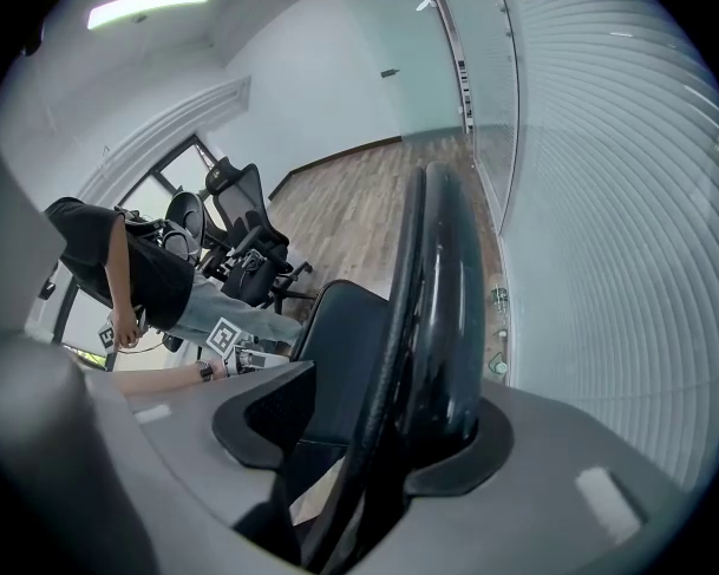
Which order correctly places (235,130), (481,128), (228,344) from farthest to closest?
1. (235,130)
2. (481,128)
3. (228,344)

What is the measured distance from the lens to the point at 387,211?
4.630ft

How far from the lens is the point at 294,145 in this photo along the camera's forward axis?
2217mm

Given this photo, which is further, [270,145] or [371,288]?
[270,145]

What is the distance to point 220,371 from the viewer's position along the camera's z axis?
27.3 cm

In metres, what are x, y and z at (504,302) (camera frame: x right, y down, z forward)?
(0.775, 0.092, 0.791)

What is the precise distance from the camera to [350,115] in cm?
173.0

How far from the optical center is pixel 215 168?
750 millimetres

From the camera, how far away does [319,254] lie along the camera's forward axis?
4.839 ft

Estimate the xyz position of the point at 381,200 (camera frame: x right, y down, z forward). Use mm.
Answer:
(204, -802, 1513)

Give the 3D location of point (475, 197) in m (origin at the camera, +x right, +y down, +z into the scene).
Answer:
(0.908, -0.696, 1.142)

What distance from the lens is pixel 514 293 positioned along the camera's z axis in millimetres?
752

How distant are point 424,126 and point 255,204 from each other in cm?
225.3

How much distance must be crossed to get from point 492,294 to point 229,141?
335.9cm

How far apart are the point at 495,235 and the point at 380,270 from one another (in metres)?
0.809

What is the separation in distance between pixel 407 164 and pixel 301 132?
1.714 metres

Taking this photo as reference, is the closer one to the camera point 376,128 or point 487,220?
point 487,220

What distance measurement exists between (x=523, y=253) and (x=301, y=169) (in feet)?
10.707

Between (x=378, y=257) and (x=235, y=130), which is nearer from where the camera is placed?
(x=378, y=257)

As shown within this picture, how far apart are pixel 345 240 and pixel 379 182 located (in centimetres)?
81.0

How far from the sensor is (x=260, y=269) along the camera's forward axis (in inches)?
34.62

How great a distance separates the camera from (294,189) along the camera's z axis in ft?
7.856

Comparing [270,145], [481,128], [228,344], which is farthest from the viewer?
[270,145]
